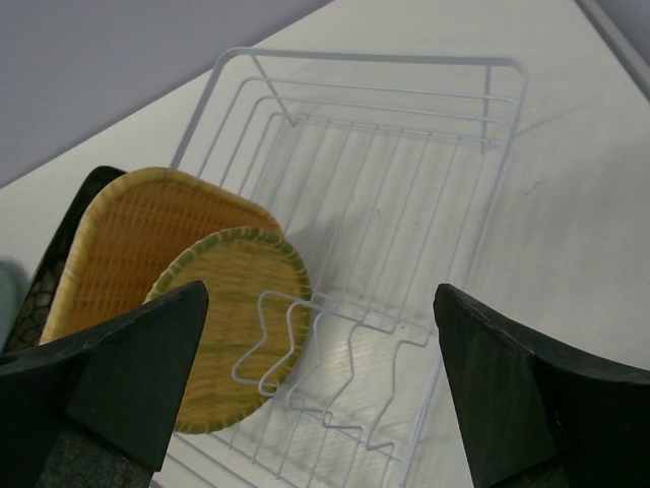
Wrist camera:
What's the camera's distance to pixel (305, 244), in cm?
The z-distance from the camera to pixel (305, 244) is 45 cm.
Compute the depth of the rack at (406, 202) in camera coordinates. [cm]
The estimated depth of the rack at (406, 202) from the camera is 42 cm.
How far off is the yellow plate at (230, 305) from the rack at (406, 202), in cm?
From the rack at (406, 202) to the yellow plate at (230, 305) it is 20 cm.
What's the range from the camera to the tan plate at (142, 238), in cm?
The camera is separated from the tan plate at (142, 238) by 29 cm.
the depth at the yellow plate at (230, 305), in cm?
Looking through the camera, the yellow plate at (230, 305) is about 34 cm away.
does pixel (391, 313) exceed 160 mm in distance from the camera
yep
